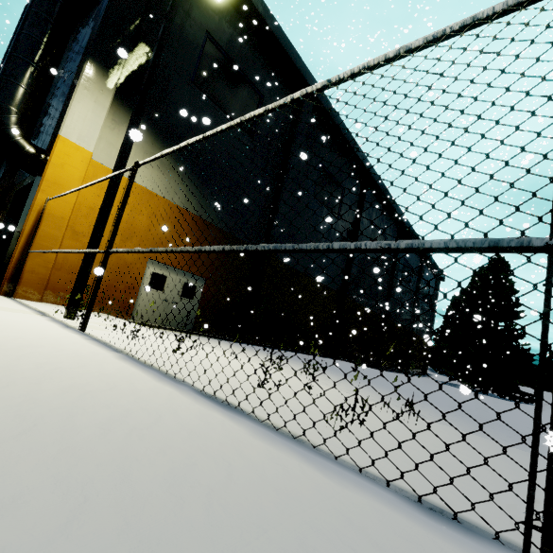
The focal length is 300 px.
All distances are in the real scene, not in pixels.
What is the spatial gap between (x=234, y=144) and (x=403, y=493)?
51.6ft

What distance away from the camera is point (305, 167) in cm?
1969

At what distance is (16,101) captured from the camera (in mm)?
9320

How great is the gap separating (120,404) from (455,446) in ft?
9.84

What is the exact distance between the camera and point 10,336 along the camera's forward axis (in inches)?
122

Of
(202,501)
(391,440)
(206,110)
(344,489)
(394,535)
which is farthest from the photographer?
(206,110)

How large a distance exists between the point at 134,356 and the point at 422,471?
3.14 metres

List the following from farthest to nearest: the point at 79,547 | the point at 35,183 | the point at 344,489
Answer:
the point at 35,183 > the point at 344,489 > the point at 79,547

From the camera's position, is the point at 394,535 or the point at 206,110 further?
the point at 206,110

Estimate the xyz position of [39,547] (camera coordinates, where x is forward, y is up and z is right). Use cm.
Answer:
(74, -69, -60)

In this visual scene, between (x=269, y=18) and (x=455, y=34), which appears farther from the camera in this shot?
(x=269, y=18)

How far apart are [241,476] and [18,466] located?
841 mm

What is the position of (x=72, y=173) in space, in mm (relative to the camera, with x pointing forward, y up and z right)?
(9388, 3180, -6327)

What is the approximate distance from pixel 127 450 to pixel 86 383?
43.7 inches

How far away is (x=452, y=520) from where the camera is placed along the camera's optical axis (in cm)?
138

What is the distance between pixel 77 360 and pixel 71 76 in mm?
16322

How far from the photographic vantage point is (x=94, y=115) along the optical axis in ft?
32.1

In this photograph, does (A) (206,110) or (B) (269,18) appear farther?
(B) (269,18)

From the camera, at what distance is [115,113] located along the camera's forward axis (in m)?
10.8

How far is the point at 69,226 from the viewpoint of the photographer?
386 inches

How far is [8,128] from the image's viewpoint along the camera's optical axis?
9.20 meters

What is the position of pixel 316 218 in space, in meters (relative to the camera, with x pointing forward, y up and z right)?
(20.98, 3.94, 2.72)

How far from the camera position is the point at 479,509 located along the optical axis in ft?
5.21
